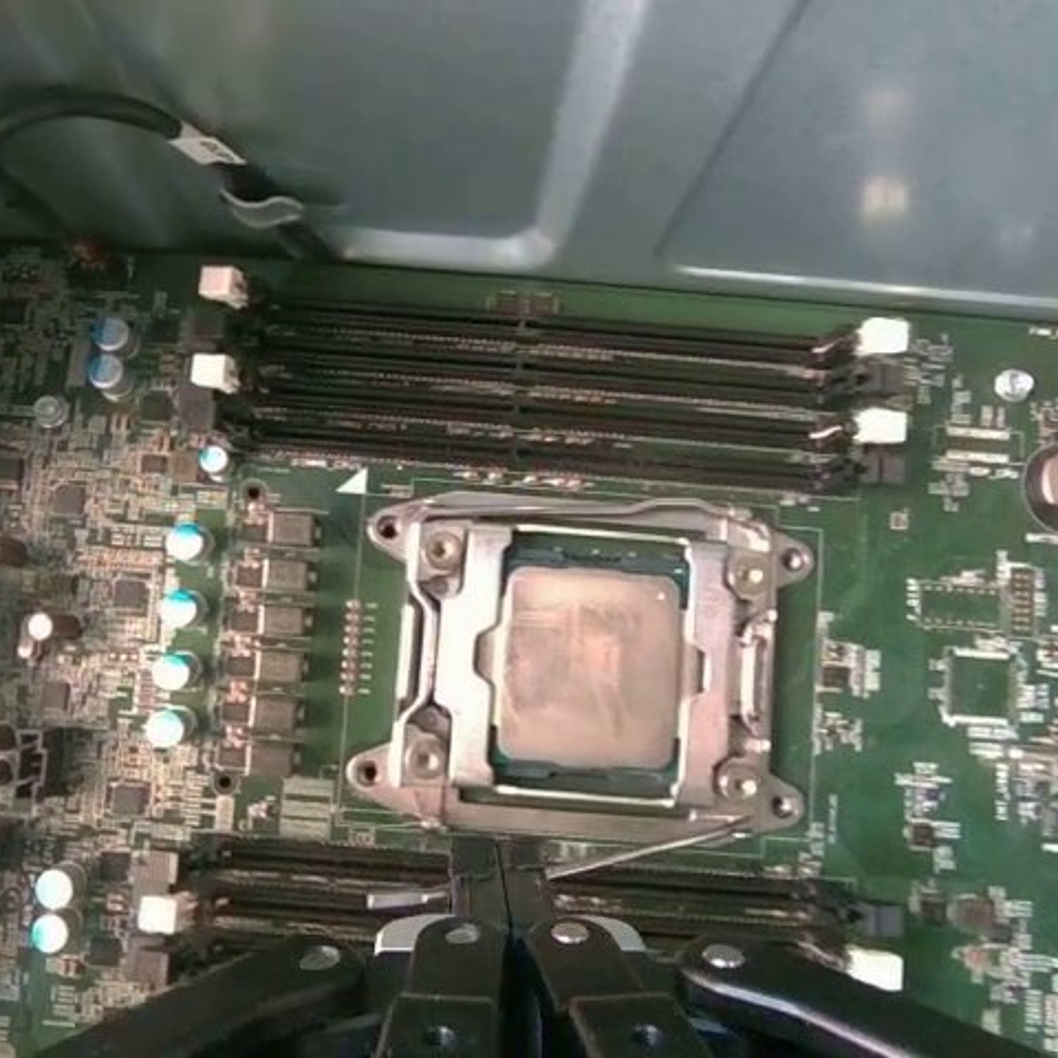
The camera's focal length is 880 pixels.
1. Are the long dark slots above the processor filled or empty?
Empty
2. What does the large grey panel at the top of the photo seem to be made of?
It seems to be made of sheet metal.
3. Find the depth of the cpu at (589, 677). (in inches) A rough figure will do.
Its depth is about 8in.
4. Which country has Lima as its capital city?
Peru
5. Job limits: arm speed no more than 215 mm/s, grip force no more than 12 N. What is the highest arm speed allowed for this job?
215 mm/s
6. Across, is the cpu at (589, 677) bigger than 3in?
No
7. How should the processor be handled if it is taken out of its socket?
Hold it gently by its edges and avoid touching the contacts underneath.
